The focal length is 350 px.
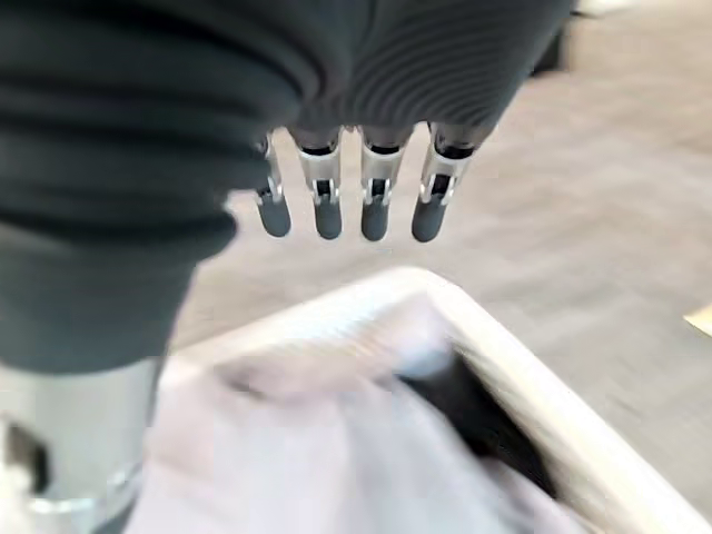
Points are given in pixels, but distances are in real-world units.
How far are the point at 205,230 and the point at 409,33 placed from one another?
5.2cm

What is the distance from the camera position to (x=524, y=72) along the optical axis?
0.080m

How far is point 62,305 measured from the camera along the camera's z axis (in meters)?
0.061

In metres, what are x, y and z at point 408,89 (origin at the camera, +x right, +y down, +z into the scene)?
(0.015, -0.043, 0.078)

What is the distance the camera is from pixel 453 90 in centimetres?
8.0

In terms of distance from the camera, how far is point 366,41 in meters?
0.063

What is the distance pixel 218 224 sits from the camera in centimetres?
6.7

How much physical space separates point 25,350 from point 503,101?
0.387ft

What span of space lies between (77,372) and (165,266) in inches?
1.18

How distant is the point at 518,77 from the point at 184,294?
0.089m

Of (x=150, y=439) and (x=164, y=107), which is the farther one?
(x=150, y=439)

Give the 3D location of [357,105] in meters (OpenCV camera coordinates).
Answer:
(0.004, -0.042, 0.082)

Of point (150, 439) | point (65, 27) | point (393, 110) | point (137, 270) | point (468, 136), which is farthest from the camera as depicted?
point (150, 439)

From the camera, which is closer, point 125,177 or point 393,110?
point 125,177

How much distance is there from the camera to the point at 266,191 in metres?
0.173

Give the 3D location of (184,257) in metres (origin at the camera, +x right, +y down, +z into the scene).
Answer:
(-0.028, -0.005, 0.065)

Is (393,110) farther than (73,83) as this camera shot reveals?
Yes

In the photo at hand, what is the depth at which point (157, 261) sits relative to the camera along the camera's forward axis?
62mm

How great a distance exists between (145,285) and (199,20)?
0.043 m

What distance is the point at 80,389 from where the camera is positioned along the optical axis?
2.86 inches

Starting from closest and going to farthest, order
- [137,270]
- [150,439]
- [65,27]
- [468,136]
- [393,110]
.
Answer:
[65,27]
[137,270]
[393,110]
[468,136]
[150,439]

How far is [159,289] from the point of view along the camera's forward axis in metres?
0.067
